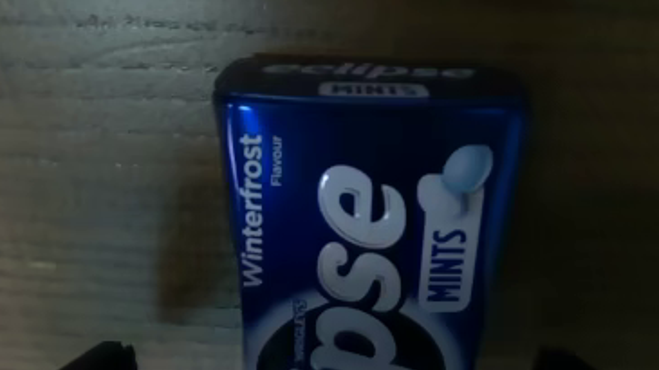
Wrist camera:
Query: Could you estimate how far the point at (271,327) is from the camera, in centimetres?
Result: About 8.0 centimetres.
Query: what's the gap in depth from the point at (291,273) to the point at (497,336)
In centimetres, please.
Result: About 3.1 centimetres.
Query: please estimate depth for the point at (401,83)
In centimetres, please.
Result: About 7.5 centimetres.
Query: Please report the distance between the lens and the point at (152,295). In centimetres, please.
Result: About 10.6 centimetres.
